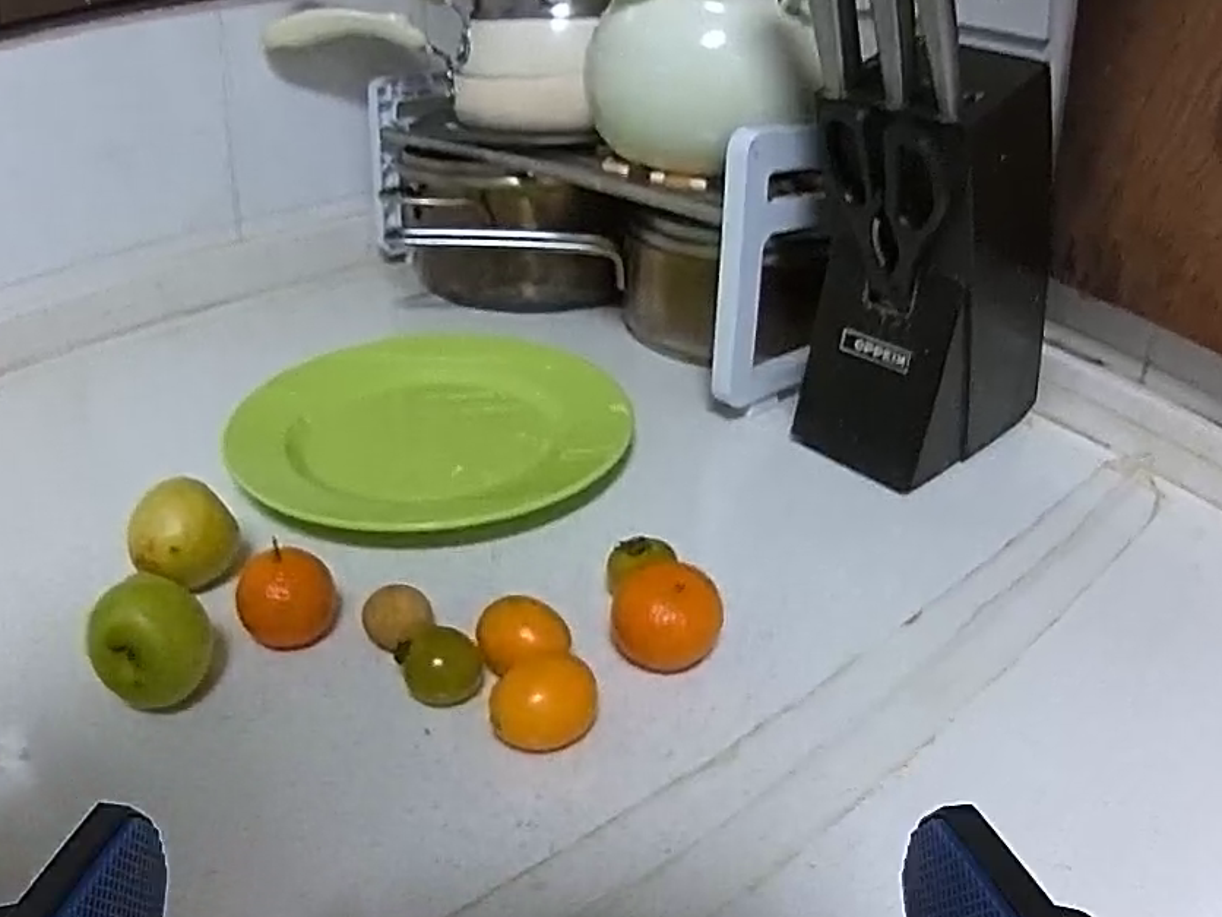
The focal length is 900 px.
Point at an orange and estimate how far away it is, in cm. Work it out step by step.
Location: (664, 607)
Edges: (611, 617), (722, 617)
Apparent span = 722 - 611 = 111 px
Real span ≈ 4.2 cm
Distance = focal length · real span / apparent span = 900 · 4.2 / 111 = 34.1 cm
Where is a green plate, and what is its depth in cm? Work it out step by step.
Location: (412, 436)
Edges: (223, 444), (632, 426)
Apparent span = √((632 - 223)² + (444 - 426)²) = 409 px
Real span ≈ 21.8 cm
Distance = focal length · real span / apparent span = 900 · 21.8 / 409 = 48.0 cm
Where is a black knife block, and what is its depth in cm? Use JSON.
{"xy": [915, 376], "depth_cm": 42.2}
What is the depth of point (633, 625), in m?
0.333
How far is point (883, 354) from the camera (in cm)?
43.3
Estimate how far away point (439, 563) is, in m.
0.404
